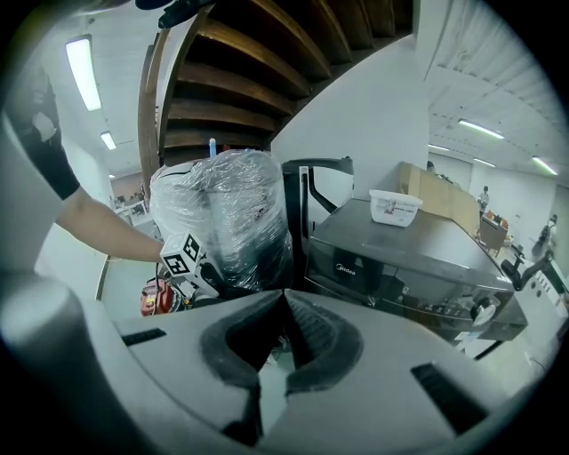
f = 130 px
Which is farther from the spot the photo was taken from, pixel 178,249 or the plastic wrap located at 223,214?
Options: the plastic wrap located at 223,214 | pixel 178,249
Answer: the plastic wrap located at 223,214
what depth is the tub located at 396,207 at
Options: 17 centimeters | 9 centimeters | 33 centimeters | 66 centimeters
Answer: 33 centimeters
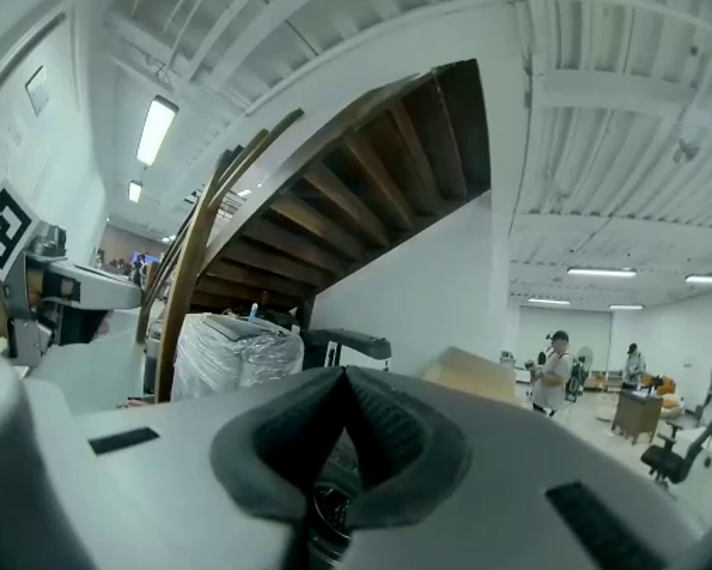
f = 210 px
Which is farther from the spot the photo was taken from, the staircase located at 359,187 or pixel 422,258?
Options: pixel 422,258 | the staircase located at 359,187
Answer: pixel 422,258
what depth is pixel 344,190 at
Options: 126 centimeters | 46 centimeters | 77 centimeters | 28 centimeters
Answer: 126 centimeters
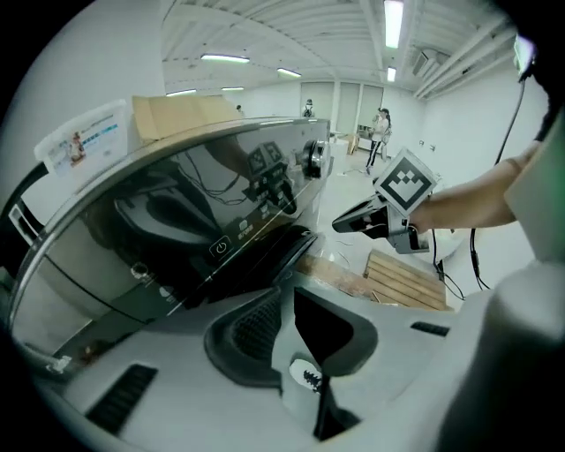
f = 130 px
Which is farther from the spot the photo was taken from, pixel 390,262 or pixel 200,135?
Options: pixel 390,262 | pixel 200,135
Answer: pixel 390,262
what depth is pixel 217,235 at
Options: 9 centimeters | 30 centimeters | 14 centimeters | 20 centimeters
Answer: 9 centimeters
